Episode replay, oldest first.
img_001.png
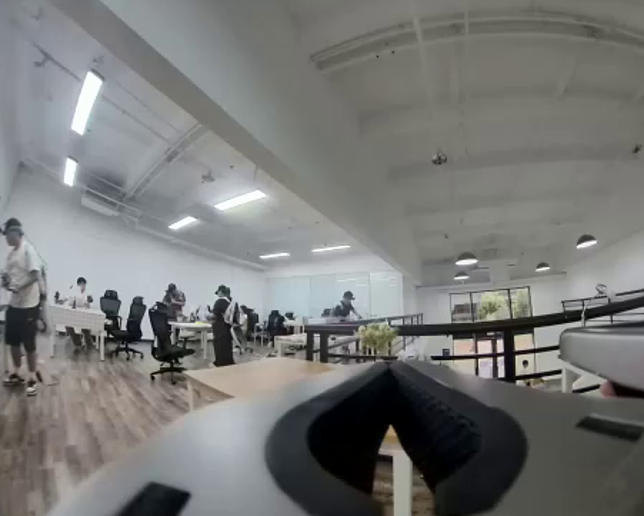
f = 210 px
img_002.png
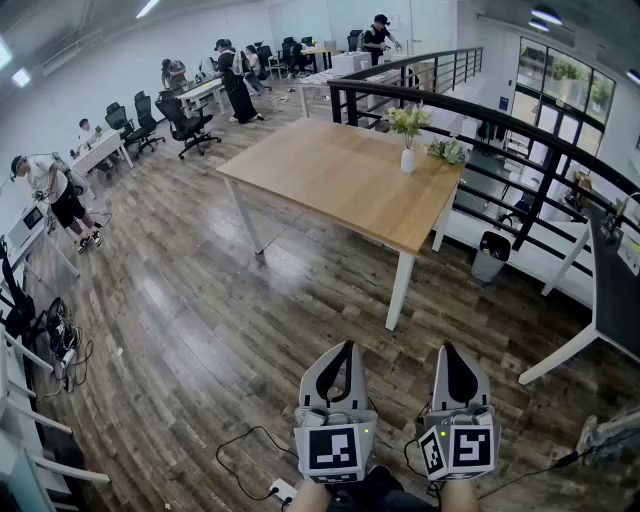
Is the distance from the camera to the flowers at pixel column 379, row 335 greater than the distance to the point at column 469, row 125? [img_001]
no

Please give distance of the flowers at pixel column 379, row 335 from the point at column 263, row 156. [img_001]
134cm

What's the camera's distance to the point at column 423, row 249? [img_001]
606cm

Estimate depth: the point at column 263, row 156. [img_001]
142cm

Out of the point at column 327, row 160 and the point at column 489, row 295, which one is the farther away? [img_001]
the point at column 489, row 295

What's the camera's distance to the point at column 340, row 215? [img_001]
226cm

